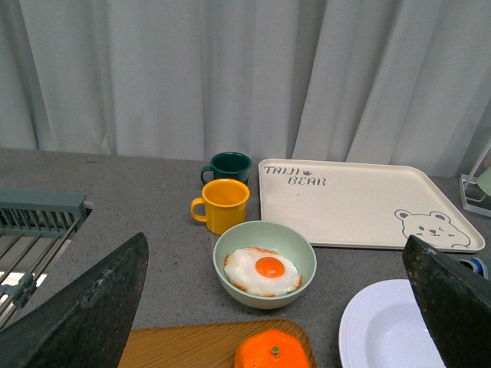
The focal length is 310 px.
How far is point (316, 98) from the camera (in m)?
0.626
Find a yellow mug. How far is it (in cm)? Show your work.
Location: (224, 198)
Edge pixels: (207, 225), (240, 182)
Apparent size = √((240 − 207)² + (225 − 182)²) = 54 px
True size ≈ 9.1 cm
Depth = focal length × true size / apparent size = 310 × 9.1 / 54 = 52.2 cm
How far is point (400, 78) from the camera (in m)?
0.595
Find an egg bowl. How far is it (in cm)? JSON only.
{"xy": [278, 238], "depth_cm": 45.7}
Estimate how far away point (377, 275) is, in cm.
45.9
